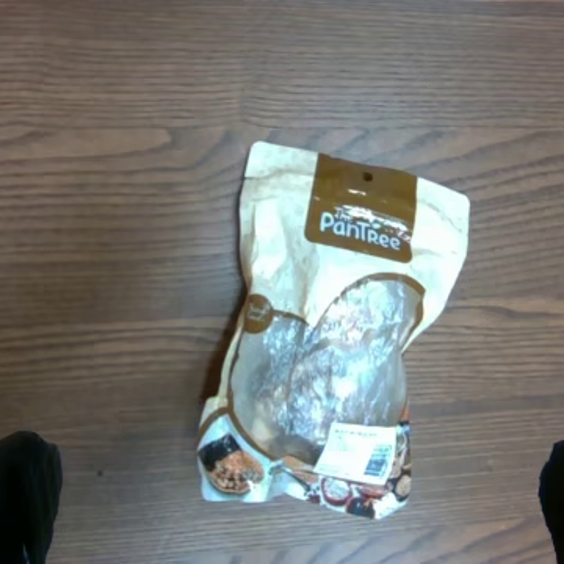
lateral correction for the white label sticker located at (359, 453): right
forward reach from the jaw tips to the white label sticker located at (359, 453) (centimetres): 16.3
